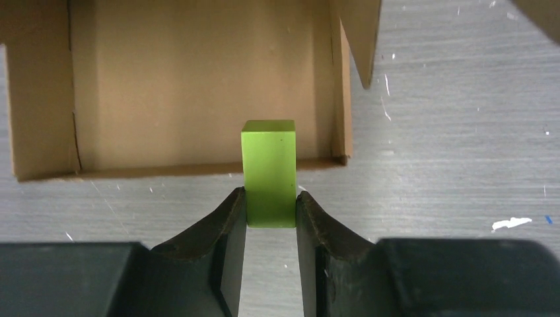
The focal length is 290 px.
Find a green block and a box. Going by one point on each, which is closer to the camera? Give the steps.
Green block: pixel (267, 135), depth ≈ 12.8 cm
Box: pixel (142, 76), depth ≈ 27.1 cm
Comparison: 12.8 < 27.1
Answer: green block
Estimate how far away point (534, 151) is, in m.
0.226
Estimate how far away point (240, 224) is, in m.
0.101
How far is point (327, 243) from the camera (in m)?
0.079
